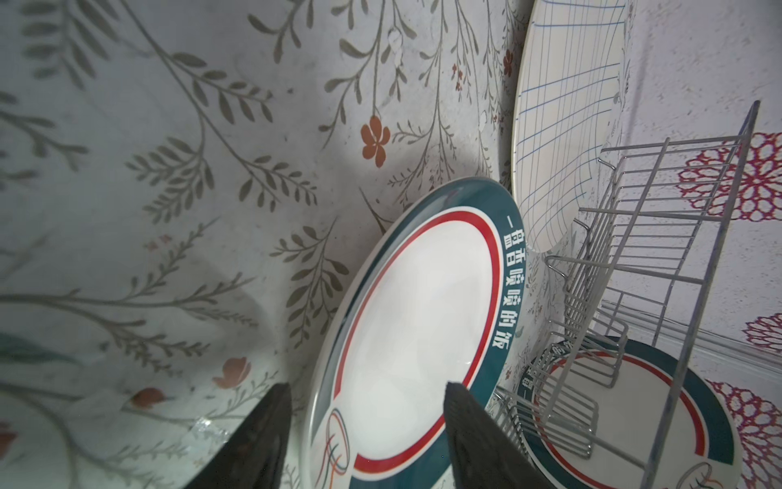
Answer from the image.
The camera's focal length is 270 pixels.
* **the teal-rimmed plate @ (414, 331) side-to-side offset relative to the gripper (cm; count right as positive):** 2.9
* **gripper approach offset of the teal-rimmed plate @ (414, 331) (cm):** 6.3
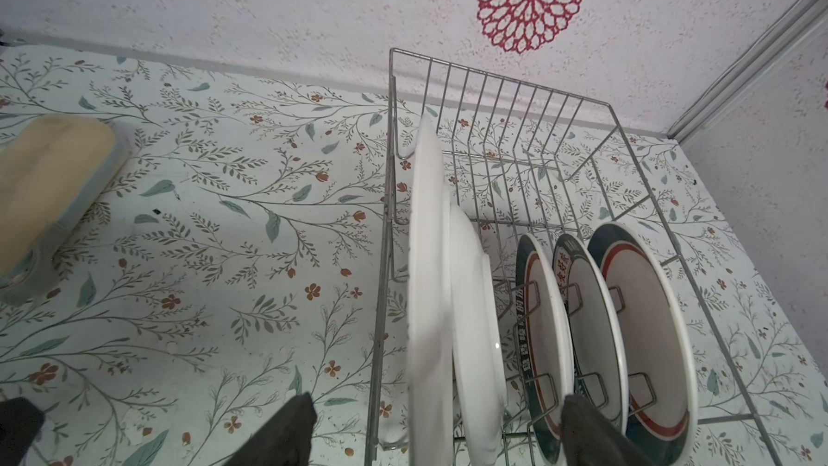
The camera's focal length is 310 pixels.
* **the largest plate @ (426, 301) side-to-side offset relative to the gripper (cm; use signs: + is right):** -0.5
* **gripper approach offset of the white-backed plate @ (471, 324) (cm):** 7.7
